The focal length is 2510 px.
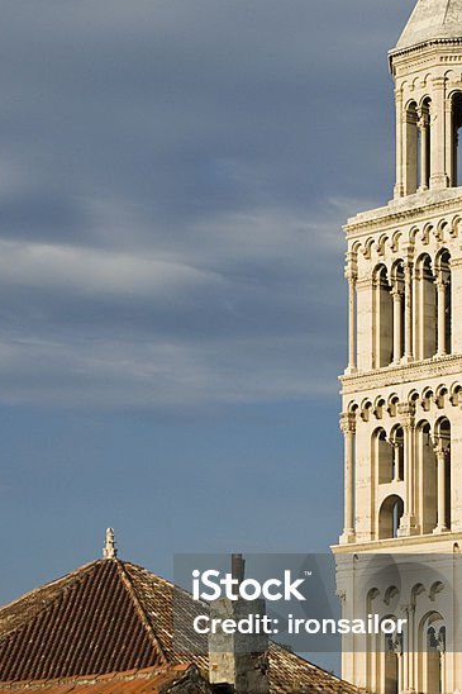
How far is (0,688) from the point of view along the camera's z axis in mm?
30789

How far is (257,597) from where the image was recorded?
29.0 m

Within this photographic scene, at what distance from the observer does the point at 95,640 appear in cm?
3846

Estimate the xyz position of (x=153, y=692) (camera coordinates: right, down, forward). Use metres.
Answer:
(-0.81, 3.64, 26.38)

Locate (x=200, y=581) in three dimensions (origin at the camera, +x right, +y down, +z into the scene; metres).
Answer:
(-0.56, 4.36, 46.48)

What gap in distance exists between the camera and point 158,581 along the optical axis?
42.1m

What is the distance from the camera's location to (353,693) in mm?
49653

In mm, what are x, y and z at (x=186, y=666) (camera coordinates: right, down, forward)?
(-473, 3412, 26708)

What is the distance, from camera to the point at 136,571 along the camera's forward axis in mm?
41501

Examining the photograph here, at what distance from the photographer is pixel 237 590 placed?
92.9 ft

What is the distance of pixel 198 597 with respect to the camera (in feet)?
139

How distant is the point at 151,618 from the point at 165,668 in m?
11.9

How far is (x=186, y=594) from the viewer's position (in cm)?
4217
